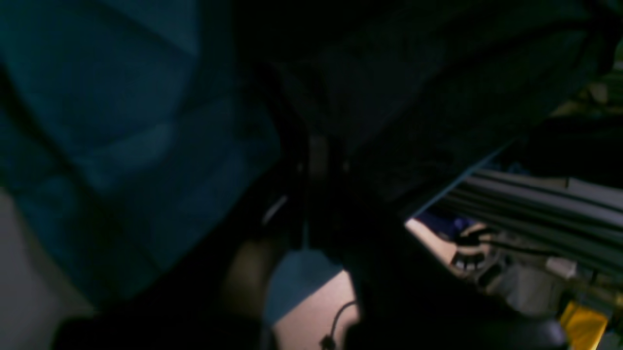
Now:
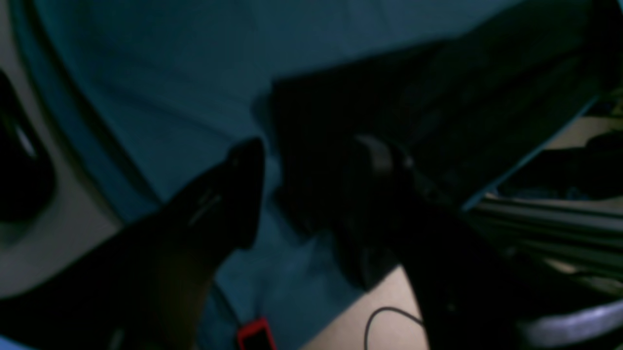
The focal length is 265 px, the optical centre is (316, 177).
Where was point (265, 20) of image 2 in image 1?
out of view
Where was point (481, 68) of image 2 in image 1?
[510, 18]
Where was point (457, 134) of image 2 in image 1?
[469, 96]
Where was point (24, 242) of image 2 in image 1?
out of view
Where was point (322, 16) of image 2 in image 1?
out of view
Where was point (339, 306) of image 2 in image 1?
[313, 284]
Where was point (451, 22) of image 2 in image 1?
out of view
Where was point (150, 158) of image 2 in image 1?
[34, 62]
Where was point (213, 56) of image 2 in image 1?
out of view
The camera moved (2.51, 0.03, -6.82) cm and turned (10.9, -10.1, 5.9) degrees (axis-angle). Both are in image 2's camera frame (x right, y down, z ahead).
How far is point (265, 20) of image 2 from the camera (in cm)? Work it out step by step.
Match in image 1: out of view, so can't triangulate
Estimated depth ≈ 24.3 cm
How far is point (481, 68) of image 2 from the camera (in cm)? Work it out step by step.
Match in image 1: (510, 18)
Lens distortion: small
With the camera's turn undone = (510, 18) rotated by (-10.9, 10.1, -5.9) degrees = (549, 41)
Parallax in x = 549 − 481 = 68 px
Pixels from centre = 549 − 316 = 233 px
Depth = (focal length × move right − pixels from centre × move ahead) ÷ parallax = (265 × 2.51 − 233 × (-6.82)) ÷ 68 = (665.15 − (-1589.06)) ÷ 68 = 2254.21 ÷ 68 = 33.2 cm
